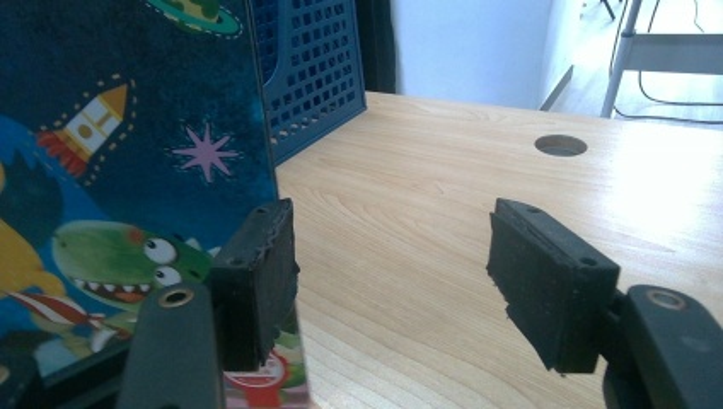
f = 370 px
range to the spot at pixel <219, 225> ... 5.7 in.
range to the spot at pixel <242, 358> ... 2.9 in.
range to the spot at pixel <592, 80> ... 79.4 in.
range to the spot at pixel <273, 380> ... 6.8 in.
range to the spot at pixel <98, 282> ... 5.9 in.
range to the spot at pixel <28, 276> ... 5.7 in.
